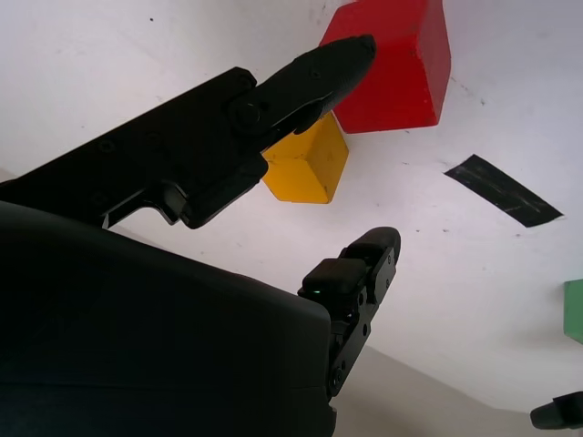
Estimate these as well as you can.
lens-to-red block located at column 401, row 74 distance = 5.8 inches
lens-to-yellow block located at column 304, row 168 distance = 9.0 inches
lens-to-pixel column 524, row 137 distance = 8.2 inches
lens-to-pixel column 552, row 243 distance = 11.1 inches
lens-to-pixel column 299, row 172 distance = 9.2 inches
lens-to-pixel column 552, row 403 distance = 12.0 inches
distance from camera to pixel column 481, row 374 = 25.7 inches
